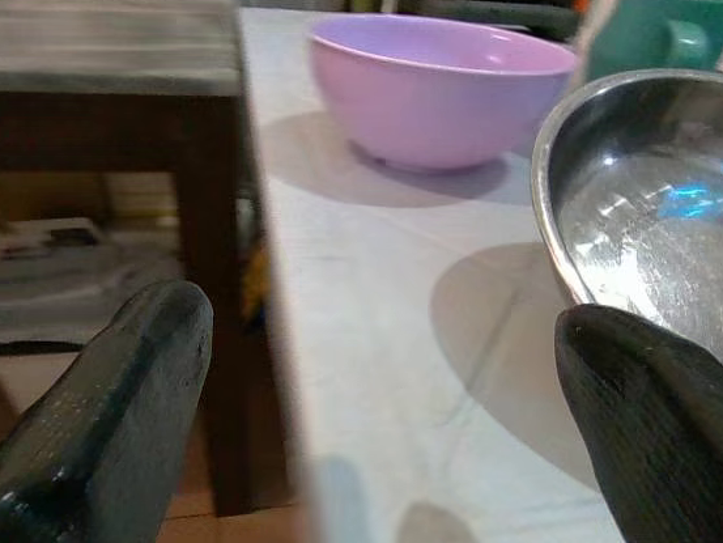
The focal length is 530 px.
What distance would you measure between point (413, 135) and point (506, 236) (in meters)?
0.07

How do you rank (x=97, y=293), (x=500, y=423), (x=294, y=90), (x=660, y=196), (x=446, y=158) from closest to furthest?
(x=500, y=423)
(x=660, y=196)
(x=446, y=158)
(x=294, y=90)
(x=97, y=293)

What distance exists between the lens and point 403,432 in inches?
5.90

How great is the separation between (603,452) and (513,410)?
0.08 metres

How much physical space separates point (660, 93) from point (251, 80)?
0.30 m

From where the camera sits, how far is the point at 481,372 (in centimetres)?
17.3

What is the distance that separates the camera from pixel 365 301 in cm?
19.8

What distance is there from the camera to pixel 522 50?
1.037ft

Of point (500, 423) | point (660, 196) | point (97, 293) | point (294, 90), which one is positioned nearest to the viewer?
point (500, 423)

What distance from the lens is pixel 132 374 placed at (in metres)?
0.07

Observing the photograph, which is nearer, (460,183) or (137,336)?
(137,336)

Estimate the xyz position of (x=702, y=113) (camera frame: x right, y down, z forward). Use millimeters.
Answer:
(127, -59, 202)

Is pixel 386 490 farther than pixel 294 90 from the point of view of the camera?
No

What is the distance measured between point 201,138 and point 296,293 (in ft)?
0.97

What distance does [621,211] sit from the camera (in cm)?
20.1

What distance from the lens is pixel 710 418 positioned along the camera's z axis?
64mm

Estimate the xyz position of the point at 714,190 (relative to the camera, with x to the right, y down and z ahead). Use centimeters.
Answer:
(13.5, -3.1, 20.6)

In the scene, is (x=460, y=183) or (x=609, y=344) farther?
(x=460, y=183)

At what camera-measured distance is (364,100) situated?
0.837 feet

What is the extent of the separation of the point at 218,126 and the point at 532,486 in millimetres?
387

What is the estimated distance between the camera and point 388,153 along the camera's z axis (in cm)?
27.9

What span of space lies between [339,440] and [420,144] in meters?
0.16

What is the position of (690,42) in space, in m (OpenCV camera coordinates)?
(0.161, -0.112, 0.265)
